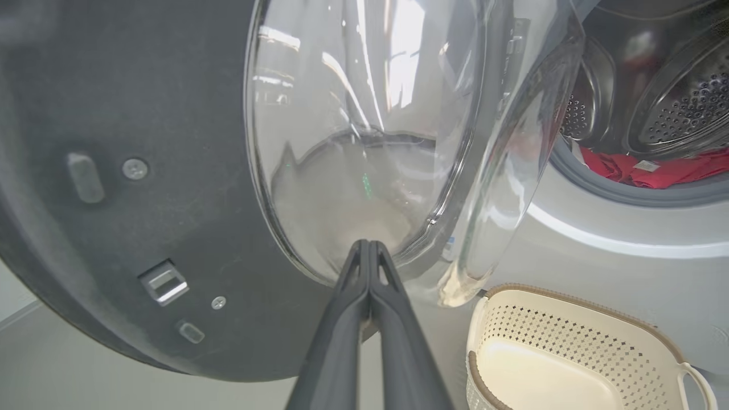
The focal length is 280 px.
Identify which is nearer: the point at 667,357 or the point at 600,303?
the point at 667,357

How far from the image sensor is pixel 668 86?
0.48 metres

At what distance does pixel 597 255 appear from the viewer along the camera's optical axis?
0.43 m

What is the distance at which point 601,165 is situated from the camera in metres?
0.40

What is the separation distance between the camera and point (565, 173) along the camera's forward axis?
1.341ft

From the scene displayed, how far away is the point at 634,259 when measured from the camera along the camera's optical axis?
1.308 ft

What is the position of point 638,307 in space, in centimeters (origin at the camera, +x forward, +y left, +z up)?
(43.6, -45.1, -14.4)

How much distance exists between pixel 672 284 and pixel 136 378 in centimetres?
91.0

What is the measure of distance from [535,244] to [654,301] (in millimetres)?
196

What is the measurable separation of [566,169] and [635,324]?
260 mm

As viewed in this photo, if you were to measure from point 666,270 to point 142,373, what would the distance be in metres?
0.89

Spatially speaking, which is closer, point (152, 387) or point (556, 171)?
point (556, 171)

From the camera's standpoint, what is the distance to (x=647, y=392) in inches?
15.54

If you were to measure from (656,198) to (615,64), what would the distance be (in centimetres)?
32.3

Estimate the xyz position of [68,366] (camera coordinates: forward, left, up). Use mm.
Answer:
(490, 555, -275)

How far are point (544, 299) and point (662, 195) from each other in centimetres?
21.7

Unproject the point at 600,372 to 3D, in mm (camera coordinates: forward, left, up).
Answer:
(459, -406, -262)

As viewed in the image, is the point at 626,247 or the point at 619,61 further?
the point at 619,61

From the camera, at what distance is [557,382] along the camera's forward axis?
0.46m

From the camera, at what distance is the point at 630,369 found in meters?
0.42

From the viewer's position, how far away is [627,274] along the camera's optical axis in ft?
1.37
